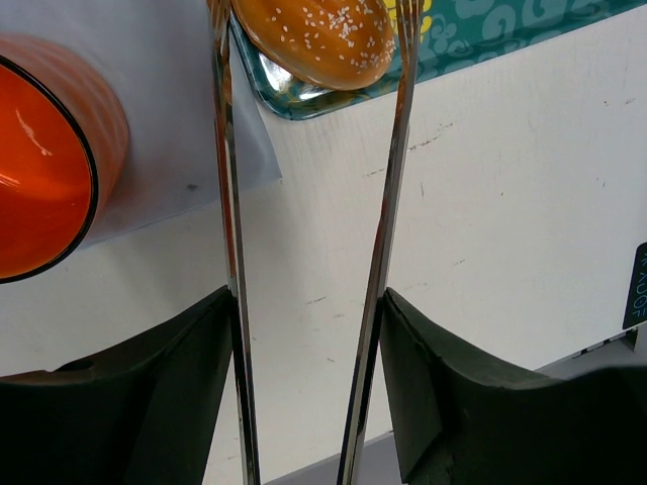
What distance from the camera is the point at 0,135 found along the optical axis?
0.198 metres

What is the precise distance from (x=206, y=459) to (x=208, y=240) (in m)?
0.160

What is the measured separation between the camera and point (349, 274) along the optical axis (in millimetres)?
293

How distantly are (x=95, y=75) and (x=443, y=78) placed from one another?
0.192 meters

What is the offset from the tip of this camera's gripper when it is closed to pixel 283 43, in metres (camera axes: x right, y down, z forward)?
(-0.012, -0.108, 0.027)

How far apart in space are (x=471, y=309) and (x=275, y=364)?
0.173 meters

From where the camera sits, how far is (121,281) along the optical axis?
253 mm

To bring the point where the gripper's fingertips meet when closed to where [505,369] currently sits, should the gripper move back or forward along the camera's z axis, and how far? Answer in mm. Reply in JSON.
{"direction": "back", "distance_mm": 75}

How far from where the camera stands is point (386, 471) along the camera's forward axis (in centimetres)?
41.4

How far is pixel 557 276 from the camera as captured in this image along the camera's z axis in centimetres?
34.8

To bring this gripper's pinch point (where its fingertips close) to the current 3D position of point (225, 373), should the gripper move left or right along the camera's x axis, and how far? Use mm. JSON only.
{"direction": "left", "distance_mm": 27}

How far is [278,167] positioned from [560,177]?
216 mm

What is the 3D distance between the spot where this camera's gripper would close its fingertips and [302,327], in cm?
16.4

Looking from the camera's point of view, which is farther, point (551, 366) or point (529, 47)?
point (551, 366)

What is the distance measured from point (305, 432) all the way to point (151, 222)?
247 millimetres

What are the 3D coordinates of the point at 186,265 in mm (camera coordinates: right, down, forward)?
(-90, 11, 259)

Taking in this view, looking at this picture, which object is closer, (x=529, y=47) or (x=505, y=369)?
(x=505, y=369)

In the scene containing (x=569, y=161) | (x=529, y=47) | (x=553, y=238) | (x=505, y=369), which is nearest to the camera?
(x=505, y=369)

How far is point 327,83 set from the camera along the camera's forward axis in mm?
196

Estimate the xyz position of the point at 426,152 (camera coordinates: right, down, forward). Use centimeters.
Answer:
(6.7, -6.4, 26.1)

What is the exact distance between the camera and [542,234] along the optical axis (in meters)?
0.320

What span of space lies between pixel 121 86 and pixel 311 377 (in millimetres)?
253

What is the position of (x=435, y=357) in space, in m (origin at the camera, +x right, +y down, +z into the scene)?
(0.023, 0.023, 0.082)

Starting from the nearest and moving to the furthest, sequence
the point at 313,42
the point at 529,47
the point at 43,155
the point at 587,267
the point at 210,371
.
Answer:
the point at 210,371
the point at 313,42
the point at 43,155
the point at 529,47
the point at 587,267

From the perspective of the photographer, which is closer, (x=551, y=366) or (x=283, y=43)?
(x=283, y=43)

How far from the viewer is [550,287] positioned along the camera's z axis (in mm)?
353

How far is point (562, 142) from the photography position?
0.927 ft
